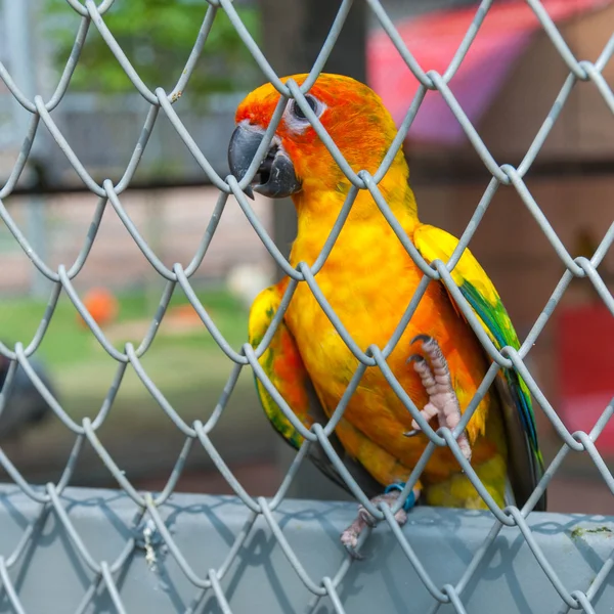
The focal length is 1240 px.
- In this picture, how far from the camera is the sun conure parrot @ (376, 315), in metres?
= 0.378
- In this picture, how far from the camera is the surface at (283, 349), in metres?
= 0.414
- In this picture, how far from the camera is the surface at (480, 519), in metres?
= 0.317
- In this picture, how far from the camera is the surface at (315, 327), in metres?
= 0.390
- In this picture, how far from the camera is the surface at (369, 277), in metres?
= 0.380
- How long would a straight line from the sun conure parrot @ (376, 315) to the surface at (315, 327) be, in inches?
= 0.9
